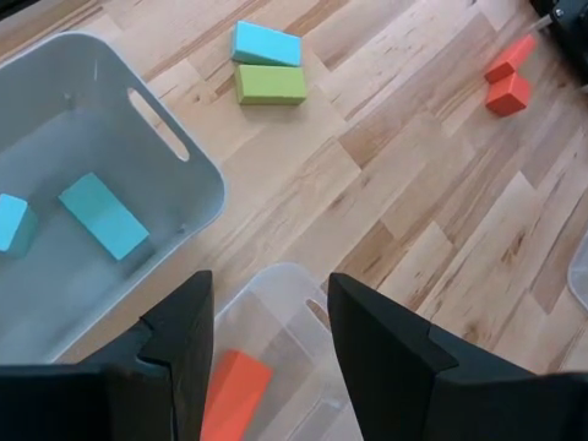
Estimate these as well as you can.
1. If the cyan cube located at (11, 227) were pushed straight toward the yellow-green arch block located at (270, 85), which way would it move from the camera's view, right or left? Format: JSON
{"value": "right"}
2. If the column index for the yellow-green arch block located at (270, 85) were accidentally copied from the cyan cube located at (11, 227), would it be too small or too large, with columns numbered left to right? Format: JSON
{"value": "too small"}
